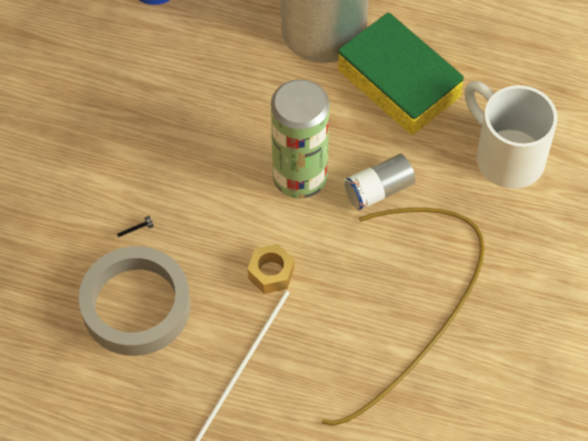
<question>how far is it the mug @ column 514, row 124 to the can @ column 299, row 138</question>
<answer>0.8 feet.</answer>
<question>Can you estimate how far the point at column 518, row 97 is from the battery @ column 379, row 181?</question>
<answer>0.5 feet.</answer>
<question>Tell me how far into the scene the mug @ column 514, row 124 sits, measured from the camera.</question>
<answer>5.0 feet.</answer>
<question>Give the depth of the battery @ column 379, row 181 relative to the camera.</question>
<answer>4.8 feet.</answer>
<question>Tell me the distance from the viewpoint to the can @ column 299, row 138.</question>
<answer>4.6 feet.</answer>
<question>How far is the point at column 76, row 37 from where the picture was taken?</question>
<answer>5.2 feet.</answer>
